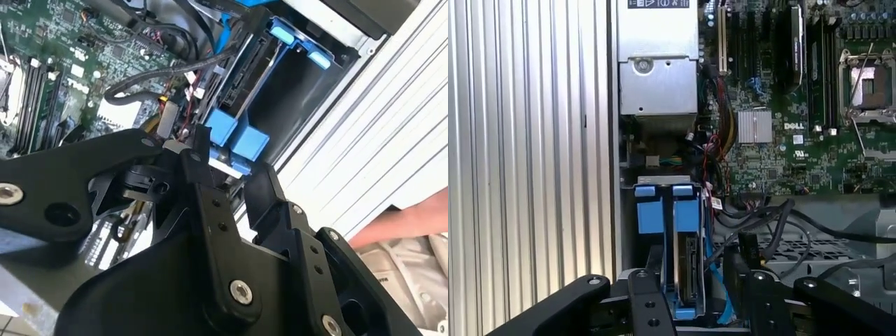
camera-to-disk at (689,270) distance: 23.7cm.
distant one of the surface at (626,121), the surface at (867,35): The surface at (867,35).
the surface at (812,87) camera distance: 35.8cm.
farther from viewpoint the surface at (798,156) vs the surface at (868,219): The surface at (798,156).
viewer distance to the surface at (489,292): 37.1cm.
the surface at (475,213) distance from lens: 37.7cm.
